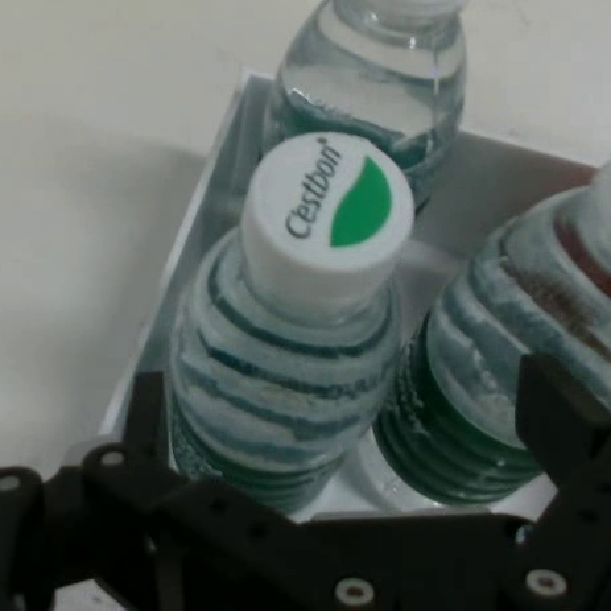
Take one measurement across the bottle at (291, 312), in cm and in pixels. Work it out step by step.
True size: about 5.3 cm
Edges: (193, 276), (398, 353)
Apparent size = sqrt((398 - 193)^2 + (353 - 276)^2) = 219 px
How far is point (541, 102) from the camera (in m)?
0.422
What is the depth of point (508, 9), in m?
0.453
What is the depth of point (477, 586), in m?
0.102
